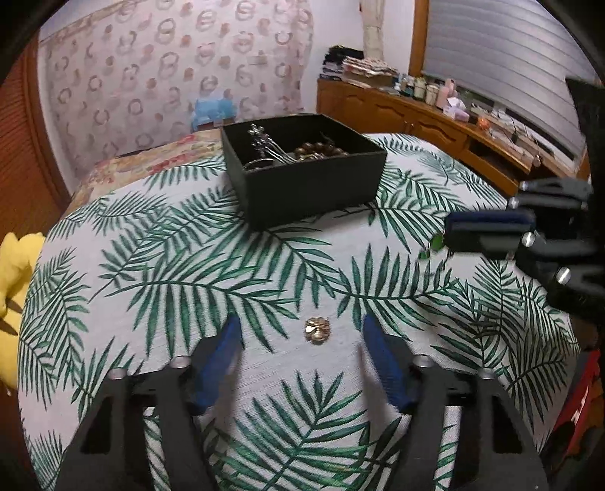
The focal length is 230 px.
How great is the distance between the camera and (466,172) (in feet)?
1.01

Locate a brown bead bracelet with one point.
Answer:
(321, 148)

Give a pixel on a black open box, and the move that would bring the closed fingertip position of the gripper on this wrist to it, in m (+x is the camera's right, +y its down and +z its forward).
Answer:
(302,188), offset (0.001, -0.087, 0.043)

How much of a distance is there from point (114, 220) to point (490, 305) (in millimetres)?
385

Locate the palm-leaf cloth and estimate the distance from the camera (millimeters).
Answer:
(188, 264), 163 millimeters

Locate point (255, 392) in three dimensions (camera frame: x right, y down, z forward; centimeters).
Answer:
(-2.5, 7.3, 10.9)

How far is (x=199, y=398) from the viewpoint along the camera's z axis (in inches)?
2.46

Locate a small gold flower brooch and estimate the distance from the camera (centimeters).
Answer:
(317, 328), 13.3 centimeters

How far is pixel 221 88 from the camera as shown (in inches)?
58.00

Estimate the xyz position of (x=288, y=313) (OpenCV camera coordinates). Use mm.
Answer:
(-9, 35, 143)

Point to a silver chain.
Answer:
(435, 243)

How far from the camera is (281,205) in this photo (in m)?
0.18

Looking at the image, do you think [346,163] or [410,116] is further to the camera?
[410,116]

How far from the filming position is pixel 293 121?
0.801 ft

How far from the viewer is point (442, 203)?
0.775ft

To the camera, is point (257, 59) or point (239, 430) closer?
point (239, 430)

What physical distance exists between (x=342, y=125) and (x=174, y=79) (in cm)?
191.0

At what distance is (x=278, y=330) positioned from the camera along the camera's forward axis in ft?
0.44

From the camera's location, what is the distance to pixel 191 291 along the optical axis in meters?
0.15

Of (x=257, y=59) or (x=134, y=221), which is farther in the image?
(x=257, y=59)

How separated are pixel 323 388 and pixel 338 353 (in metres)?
0.02

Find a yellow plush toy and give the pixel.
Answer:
[16, 264]

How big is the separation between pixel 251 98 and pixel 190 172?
1.88m
